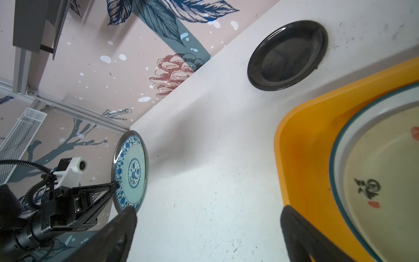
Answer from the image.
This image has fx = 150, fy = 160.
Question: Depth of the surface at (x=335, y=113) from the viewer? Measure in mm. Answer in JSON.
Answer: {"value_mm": 188}

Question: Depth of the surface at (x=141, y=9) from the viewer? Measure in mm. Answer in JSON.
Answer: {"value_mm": 409}

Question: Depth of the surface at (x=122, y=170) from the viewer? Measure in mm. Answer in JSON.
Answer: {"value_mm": 312}

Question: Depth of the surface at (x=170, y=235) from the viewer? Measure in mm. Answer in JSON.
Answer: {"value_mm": 356}

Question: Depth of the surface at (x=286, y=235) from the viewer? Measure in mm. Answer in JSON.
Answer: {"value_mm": 88}

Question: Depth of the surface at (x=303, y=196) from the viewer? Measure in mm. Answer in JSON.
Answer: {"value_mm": 191}

